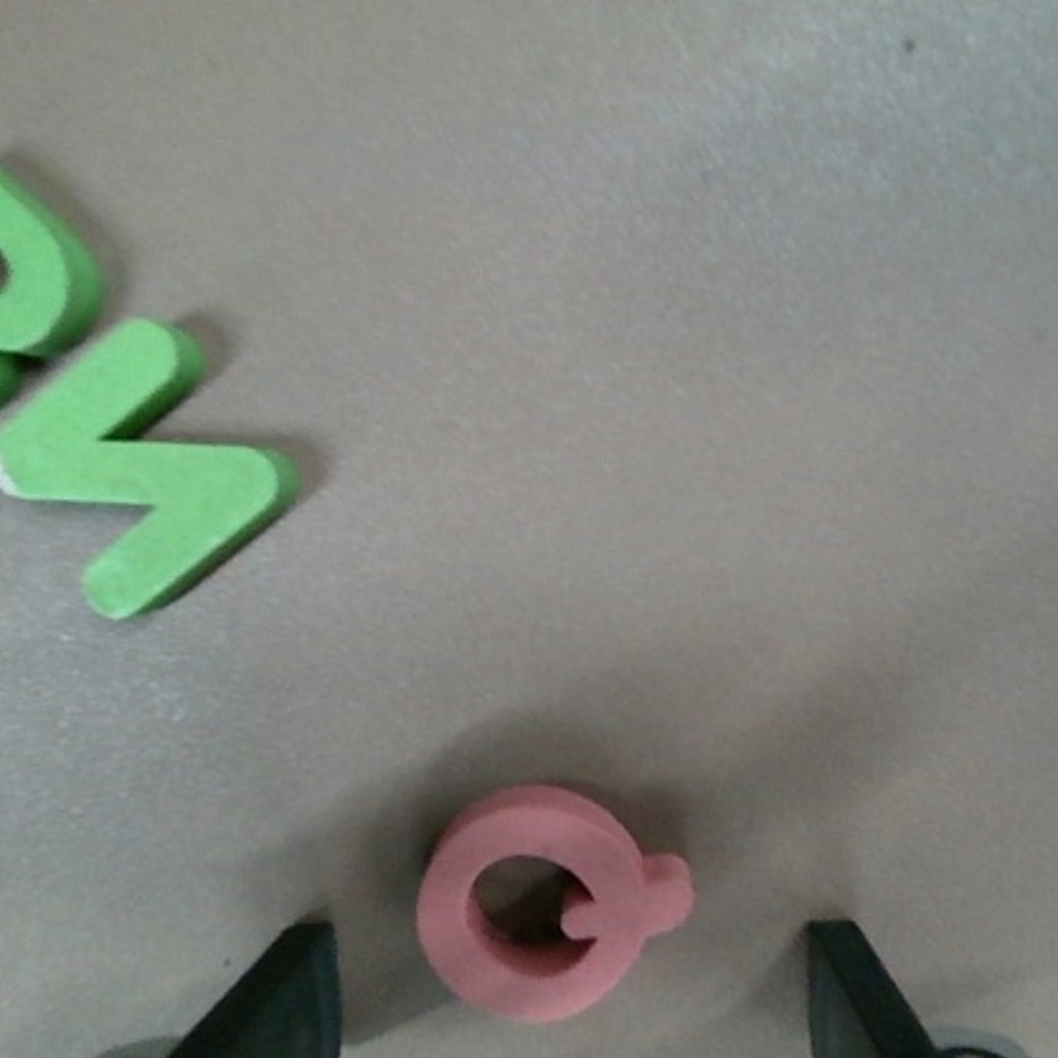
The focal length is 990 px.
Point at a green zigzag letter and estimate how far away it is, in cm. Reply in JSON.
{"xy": [69, 447], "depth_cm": 12.6}
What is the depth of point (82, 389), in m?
0.125
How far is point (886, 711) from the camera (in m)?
0.139
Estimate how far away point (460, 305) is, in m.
0.131
